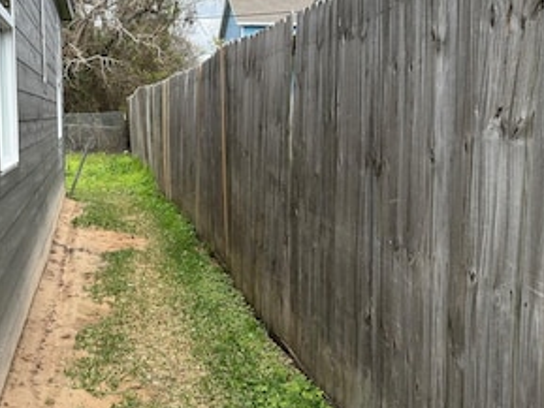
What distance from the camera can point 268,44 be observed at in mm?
5126

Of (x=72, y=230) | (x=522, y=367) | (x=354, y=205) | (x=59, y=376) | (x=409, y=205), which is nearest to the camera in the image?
(x=522, y=367)

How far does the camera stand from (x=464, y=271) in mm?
2376

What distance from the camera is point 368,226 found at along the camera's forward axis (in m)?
3.27

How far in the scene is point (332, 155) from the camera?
12.4 feet

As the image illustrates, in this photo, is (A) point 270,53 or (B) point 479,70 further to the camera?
(A) point 270,53

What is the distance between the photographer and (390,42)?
3003 millimetres

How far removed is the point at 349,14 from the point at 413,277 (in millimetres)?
1322

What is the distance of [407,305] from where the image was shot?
283 centimetres

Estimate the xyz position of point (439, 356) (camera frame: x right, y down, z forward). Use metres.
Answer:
(0.54, 0.49, 2.55)

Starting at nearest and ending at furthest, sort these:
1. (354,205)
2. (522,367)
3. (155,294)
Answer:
1. (522,367)
2. (354,205)
3. (155,294)

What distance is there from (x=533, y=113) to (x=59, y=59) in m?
10.2

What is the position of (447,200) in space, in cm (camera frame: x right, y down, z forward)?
(54, -1, 249)

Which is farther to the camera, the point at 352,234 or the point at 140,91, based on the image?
the point at 140,91

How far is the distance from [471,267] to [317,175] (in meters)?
1.78

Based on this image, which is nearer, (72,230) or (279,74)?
(279,74)

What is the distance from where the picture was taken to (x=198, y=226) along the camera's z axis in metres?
9.23

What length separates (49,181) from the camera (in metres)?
8.51

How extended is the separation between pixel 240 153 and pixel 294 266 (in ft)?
6.58

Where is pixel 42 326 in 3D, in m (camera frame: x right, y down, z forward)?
(-1.66, 0.88, 5.44)

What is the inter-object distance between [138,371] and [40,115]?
11.6 feet

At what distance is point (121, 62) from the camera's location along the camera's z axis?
3067cm

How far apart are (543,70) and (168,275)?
556 cm
